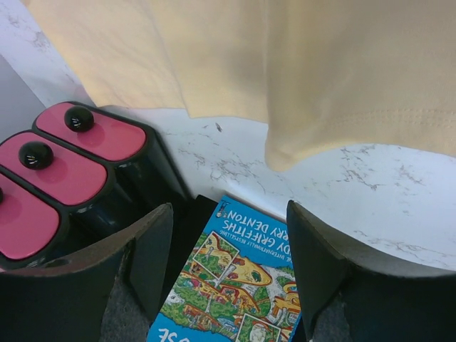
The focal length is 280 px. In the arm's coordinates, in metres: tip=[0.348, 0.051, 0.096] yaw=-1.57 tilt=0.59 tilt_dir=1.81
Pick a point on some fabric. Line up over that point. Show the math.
Fabric: pixel (338, 73)
Going straight down, the gripper lands at: (296, 113)
Gap right in the image ~ 0.016 m
Gap up in the image ~ 0.039 m
Image right, in the arm's axes = (cos(yaw), sin(yaw)) = (cos(-1.57), sin(-1.57)) = (0.001, -1.000)
Image up, in the arm's axes = (-sin(yaw), cos(yaw)) = (1.000, 0.001)
Move = gap right * image right + gap up * image up = 0.016 * (0.001, -1.000) + 0.039 * (1.000, 0.001) = (0.039, -0.016) m
Target = tip + move = (0.348, 0.051) + (0.039, -0.016) = (0.387, 0.035) m
Distance to move = sqrt(0.039**2 + (-0.016)**2) = 0.042 m
Lined up before moving (within 0.02 m)? 0.042 >= 0.02, so no
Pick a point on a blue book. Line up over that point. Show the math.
Blue book: pixel (233, 292)
Going straight down, the gripper lands at: (296, 113)
Gap right in the image ~ 0.010 m, after correcting for the viewing angle (in raw pixels, the point is left of the landing spot)
Gap up in the image ~ -0.177 m
Image right, in the arm's axes = (cos(yaw), sin(yaw)) = (cos(-1.57), sin(-1.57)) = (0.001, -1.000)
Image up, in the arm's axes = (-sin(yaw), cos(yaw)) = (1.000, 0.001)
Move = gap right * image right + gap up * image up = 0.010 * (0.001, -1.000) + (-0.177) * (1.000, 0.001) = (-0.177, -0.010) m
Target = tip + move = (0.348, 0.051) + (-0.177, -0.010) = (0.171, 0.041) m
Distance to move = sqrt((-0.177)**2 + (-0.010)**2) = 0.177 m
Lined up before moving (within 0.02 m)? 0.177 >= 0.02, so no
